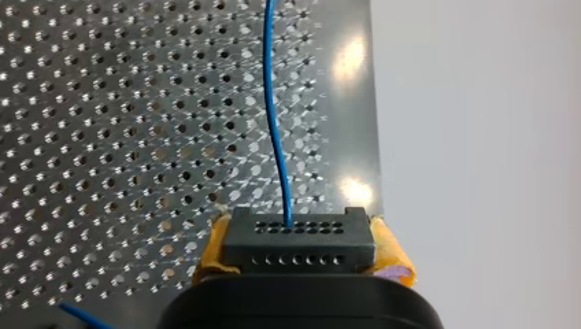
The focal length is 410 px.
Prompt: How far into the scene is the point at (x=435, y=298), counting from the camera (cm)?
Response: 39.6 cm

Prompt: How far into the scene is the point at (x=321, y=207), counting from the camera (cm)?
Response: 36.4 cm

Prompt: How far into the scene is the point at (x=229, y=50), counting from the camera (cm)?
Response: 34.9 cm

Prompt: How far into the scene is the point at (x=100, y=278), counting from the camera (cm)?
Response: 33.8 cm

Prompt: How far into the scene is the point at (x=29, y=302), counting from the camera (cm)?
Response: 33.3 cm

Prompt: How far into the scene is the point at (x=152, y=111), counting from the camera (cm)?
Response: 34.1 cm

